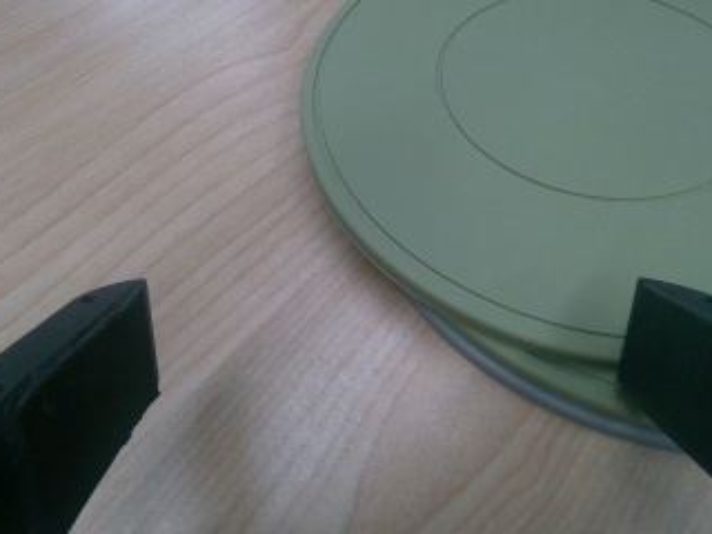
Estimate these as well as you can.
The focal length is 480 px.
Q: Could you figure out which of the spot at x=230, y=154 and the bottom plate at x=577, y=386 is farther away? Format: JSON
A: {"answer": "spot at x=230, y=154"}
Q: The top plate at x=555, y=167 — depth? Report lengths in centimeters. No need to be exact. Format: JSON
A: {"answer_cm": 11}
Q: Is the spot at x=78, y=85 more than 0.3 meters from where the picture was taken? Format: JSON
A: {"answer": false}
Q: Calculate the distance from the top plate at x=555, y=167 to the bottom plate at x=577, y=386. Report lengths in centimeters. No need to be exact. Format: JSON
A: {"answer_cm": 5}
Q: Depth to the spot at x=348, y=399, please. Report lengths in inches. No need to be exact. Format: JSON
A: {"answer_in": 4}
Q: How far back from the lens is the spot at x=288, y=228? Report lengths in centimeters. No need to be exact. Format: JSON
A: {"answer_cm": 13}
